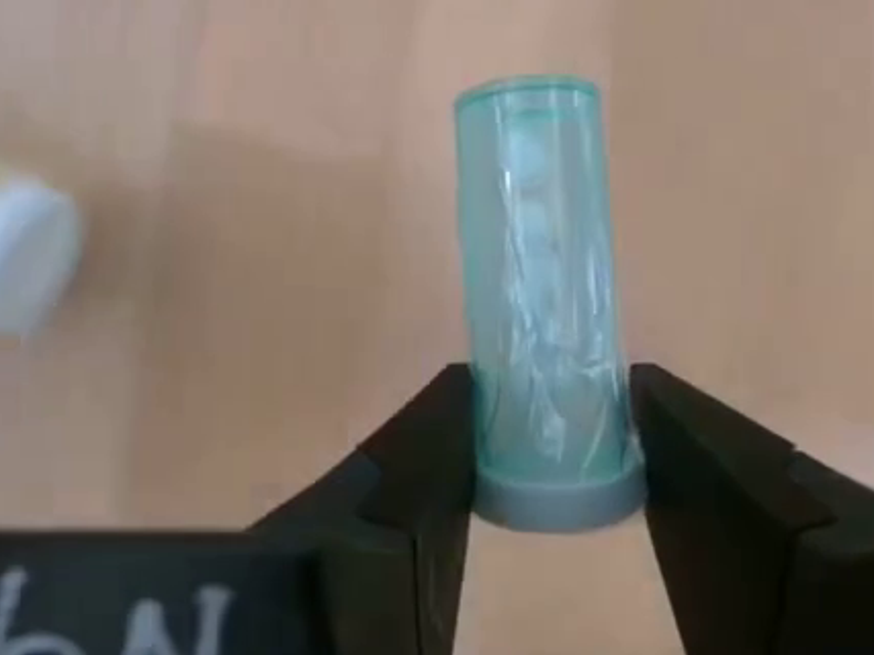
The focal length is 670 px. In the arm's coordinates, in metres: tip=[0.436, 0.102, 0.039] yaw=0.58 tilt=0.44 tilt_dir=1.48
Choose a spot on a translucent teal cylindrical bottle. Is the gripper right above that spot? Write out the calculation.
Translucent teal cylindrical bottle: at (553, 428)
Spot straight below the gripper: (543, 405)
Gap right in the picture: about -0.006 m
Gap up in the picture: about 0.000 m
Picture right, in the arm's axes = (cos(yaw), sin(yaw)) = (cos(0.58), sin(0.58)) = (0.836, 0.548)
Picture up, in the arm's axes = (-sin(yaw), cos(yaw)) = (-0.548, 0.836)
Move = gap right * picture right + gap up * picture up = -0.006 * (0.836, 0.548) + 0.000 * (-0.548, 0.836) = (-0.005, -0.003) m
New position = tip + move = (0.436, 0.102) + (-0.005, -0.003) = (0.431, 0.099) m
Length of the move = sqrt((-0.005)^2 + (-0.003)^2) = 0.006 m
Lined up (within 0.02 m)? 0.006 < 0.02, so yes
